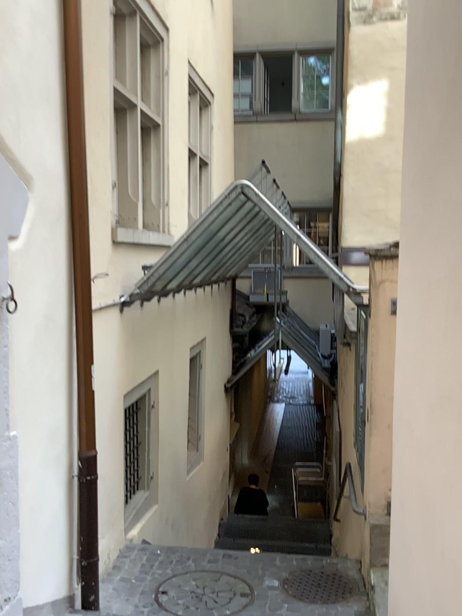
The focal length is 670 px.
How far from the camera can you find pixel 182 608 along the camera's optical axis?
4.07m

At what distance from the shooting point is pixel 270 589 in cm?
457

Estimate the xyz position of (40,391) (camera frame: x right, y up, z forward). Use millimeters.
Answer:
(-975, -429, 3404)

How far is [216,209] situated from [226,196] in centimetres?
11

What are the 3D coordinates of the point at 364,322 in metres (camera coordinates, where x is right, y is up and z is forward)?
(0.92, -0.10, 4.61)

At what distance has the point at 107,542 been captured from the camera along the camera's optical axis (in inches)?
181

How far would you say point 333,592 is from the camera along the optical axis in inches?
178

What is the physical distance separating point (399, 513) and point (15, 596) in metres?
1.84

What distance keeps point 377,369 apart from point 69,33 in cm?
278

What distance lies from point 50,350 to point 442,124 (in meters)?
2.28

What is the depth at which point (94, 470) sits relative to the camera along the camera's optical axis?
154 inches

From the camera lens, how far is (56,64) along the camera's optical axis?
3522mm

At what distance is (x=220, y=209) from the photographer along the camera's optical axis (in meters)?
4.92

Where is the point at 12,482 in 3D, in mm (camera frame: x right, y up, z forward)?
(-1010, -808, 3057)

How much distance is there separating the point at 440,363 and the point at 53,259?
85.4 inches

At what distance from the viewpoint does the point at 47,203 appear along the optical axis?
342cm

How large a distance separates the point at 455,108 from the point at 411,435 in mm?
1230

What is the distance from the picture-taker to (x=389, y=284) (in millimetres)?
4404

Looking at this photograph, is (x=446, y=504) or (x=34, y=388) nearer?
(x=446, y=504)
